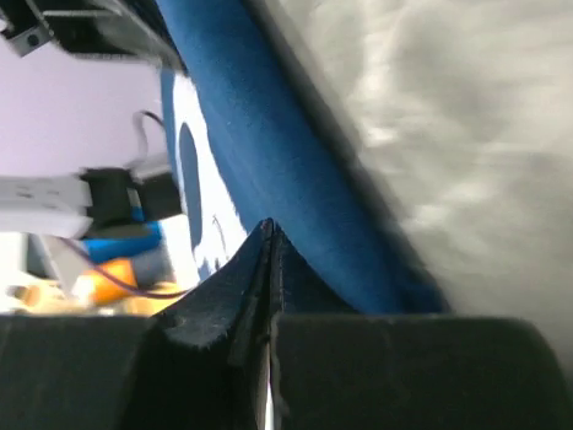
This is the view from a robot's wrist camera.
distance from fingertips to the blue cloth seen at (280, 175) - 4.0 centimeters
